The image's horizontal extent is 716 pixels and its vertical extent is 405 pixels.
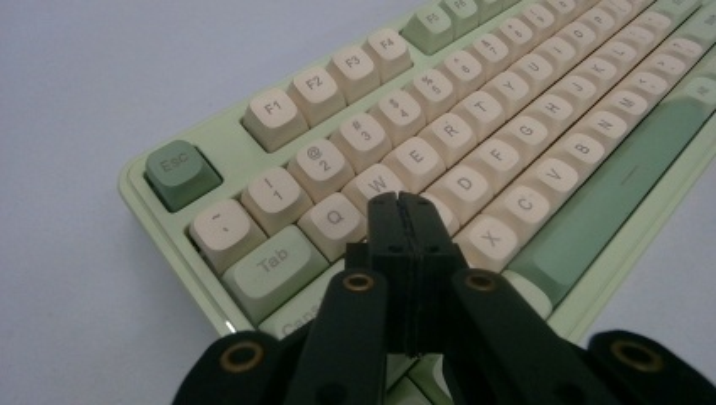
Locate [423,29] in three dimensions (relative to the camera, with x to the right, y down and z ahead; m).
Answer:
(0.029, -0.075, 0.158)

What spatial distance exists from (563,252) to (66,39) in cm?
26.3

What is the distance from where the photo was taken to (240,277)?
0.336ft

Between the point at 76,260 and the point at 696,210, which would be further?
the point at 696,210

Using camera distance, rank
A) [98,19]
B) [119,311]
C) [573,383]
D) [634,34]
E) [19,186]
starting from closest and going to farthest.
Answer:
[573,383]
[119,311]
[19,186]
[634,34]
[98,19]

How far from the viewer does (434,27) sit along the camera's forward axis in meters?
0.157

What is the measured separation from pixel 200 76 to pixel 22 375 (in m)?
0.143

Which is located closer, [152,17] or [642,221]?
[642,221]

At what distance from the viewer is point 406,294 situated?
75 millimetres

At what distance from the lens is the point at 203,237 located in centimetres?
10.5

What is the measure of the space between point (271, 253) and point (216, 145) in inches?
1.91

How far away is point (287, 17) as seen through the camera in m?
0.217

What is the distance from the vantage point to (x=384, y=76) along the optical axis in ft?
0.488

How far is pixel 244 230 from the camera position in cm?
10.8

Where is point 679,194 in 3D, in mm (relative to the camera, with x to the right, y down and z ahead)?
(122, -3, 137)

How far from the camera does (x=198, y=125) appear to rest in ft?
0.438

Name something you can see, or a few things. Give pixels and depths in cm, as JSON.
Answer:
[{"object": "keyboard", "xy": [473, 142], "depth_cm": 13.8}]

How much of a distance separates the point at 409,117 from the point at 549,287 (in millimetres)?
73
